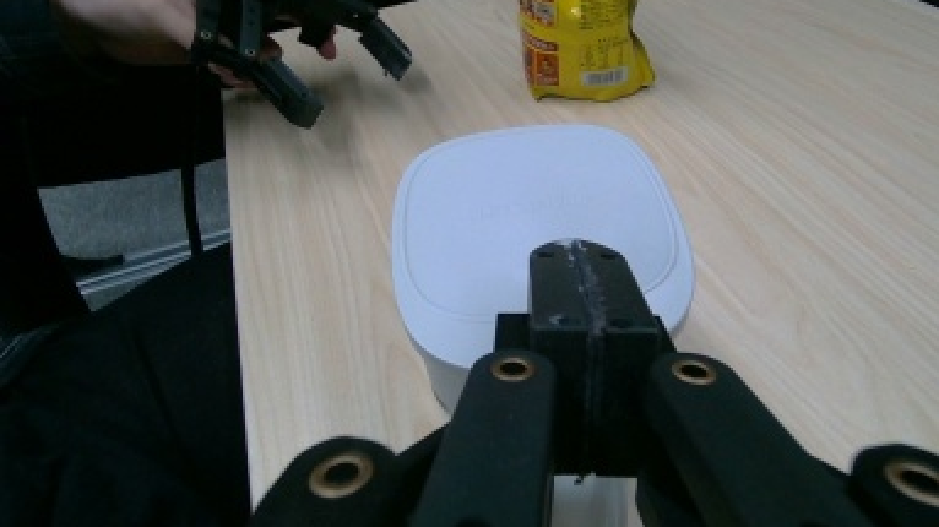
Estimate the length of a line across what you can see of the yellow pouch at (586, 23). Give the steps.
True span ≈ 7.5 cm
Edge pixels: (519, 25), (630, 23)
Apparent span = √((630 − 519)² + (25 − 23)²) = 111 px
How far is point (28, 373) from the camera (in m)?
0.334
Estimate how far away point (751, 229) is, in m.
0.290
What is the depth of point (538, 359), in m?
0.073
